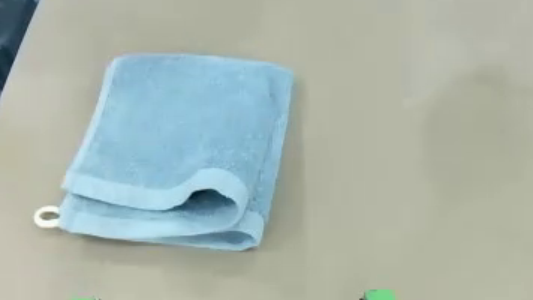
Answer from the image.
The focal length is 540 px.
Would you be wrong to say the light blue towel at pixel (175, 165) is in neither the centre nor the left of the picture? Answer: Yes.
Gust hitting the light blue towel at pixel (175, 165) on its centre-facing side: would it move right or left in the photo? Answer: Left.
